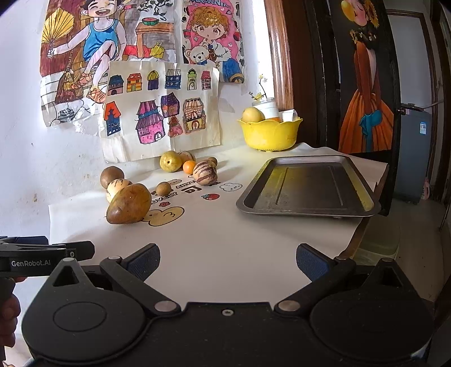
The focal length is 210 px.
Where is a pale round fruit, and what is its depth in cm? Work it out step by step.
Location: (169, 161)
Edge pixels: (165, 153), (176, 171)
Size in pixels = √((176 - 165)² + (171 - 153)²) = 21 px
Actual size ≈ 5.2 cm
Depth = focal length × actual size / size in pixels = 210 × 5.2 / 21 = 52.0 cm
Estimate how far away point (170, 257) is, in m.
0.215
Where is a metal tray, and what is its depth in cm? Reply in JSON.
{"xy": [312, 185], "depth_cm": 36.2}
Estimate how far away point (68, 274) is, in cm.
6.6
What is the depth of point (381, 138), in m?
1.010
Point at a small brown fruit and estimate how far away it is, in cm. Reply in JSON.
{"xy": [112, 174], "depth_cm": 41.1}
